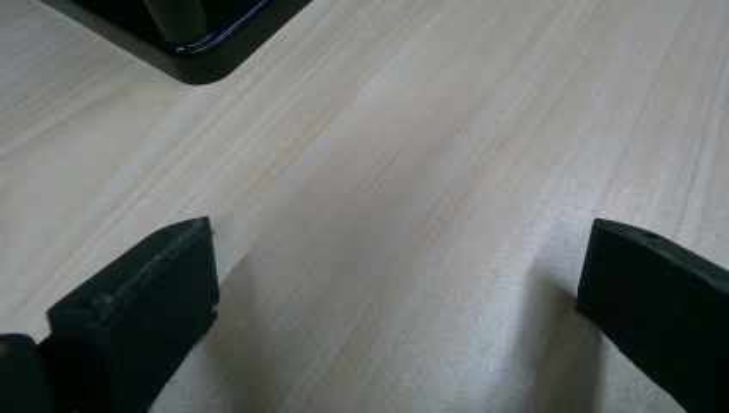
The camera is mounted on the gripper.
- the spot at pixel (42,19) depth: 146 millimetres
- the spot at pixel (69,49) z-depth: 139 millimetres
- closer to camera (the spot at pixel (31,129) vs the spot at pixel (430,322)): The spot at pixel (430,322)
